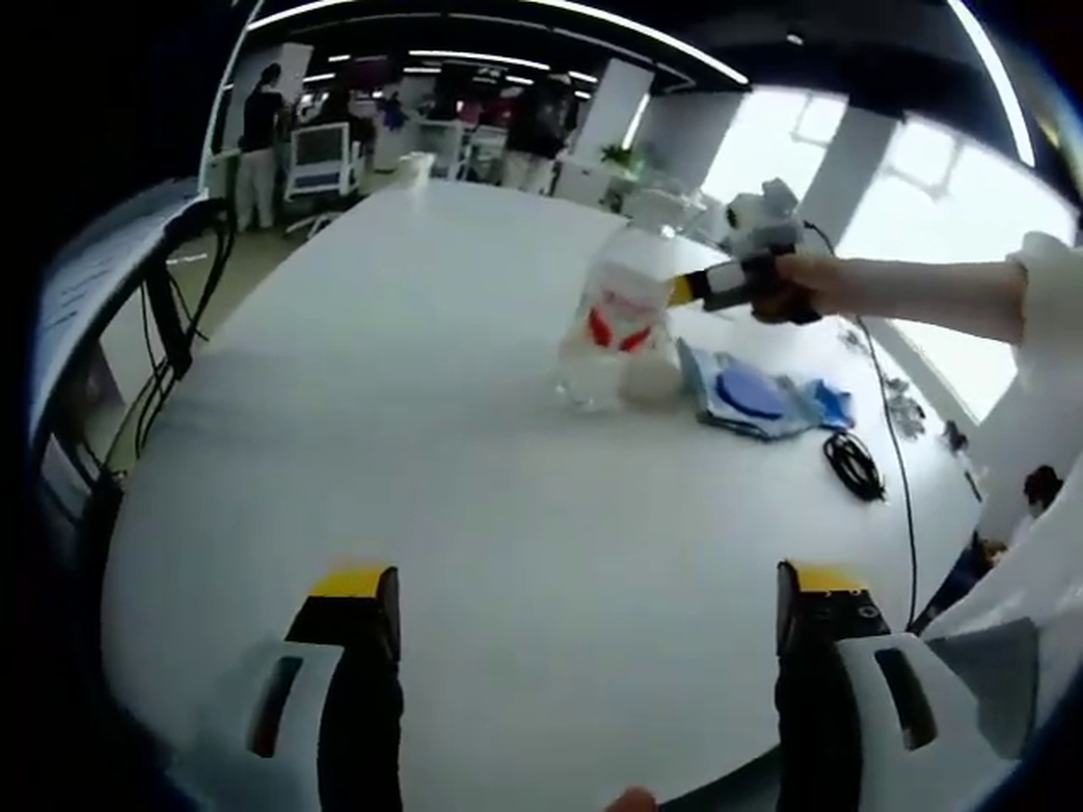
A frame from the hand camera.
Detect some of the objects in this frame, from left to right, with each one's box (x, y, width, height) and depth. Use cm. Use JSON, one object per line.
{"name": "white office chair", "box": [415, 120, 50, 61], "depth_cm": 196.3}
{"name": "white office chair", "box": [464, 125, 42, 58], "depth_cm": 232.1}
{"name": "clear plastic bottle", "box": [557, 225, 123, 186], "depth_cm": 25.0}
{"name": "green potted plant", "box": [601, 144, 34, 25], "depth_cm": 284.3}
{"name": "blue wipes package", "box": [677, 340, 178, 102], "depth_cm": 36.8}
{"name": "coiled black cable", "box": [822, 431, 63, 71], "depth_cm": 39.0}

